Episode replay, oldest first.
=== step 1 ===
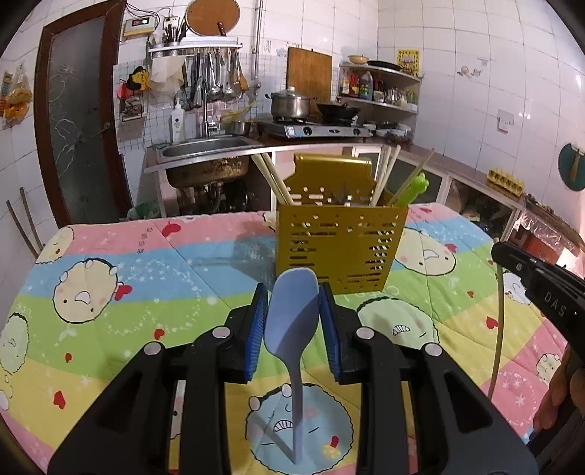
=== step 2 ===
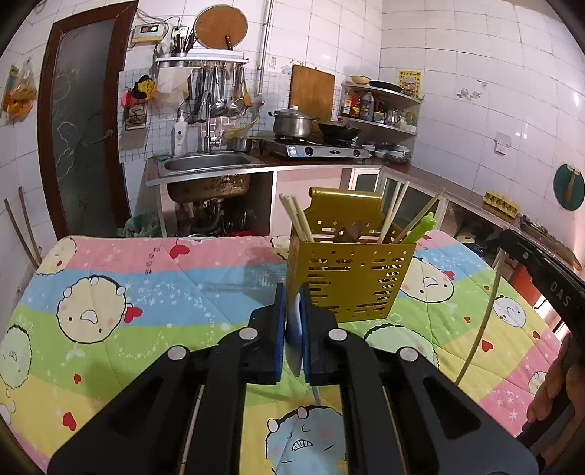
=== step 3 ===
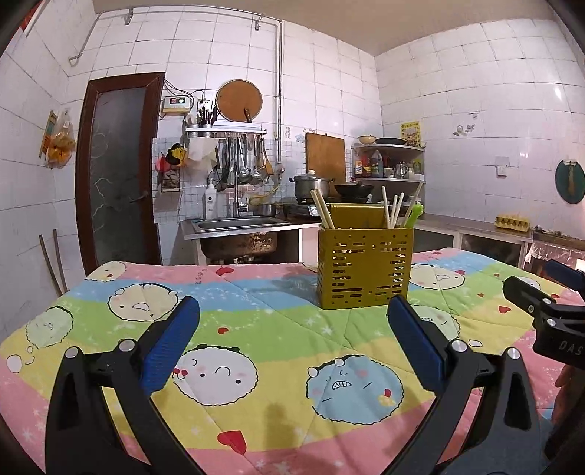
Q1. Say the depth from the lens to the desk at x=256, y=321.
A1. 0.31 meters

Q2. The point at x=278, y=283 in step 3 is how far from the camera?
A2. 0.44 meters

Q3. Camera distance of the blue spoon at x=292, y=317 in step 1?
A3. 0.11 meters

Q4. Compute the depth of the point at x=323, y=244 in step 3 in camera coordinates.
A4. 0.35 meters

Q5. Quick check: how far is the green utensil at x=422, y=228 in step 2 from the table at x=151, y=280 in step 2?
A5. 0.40 meters

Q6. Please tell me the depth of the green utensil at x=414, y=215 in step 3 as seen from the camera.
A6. 0.33 meters

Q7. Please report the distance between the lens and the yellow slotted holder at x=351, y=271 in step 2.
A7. 0.26 meters

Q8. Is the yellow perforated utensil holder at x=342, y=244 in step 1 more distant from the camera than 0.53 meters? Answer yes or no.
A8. No

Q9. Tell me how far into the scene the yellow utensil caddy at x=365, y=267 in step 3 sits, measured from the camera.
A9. 0.34 meters

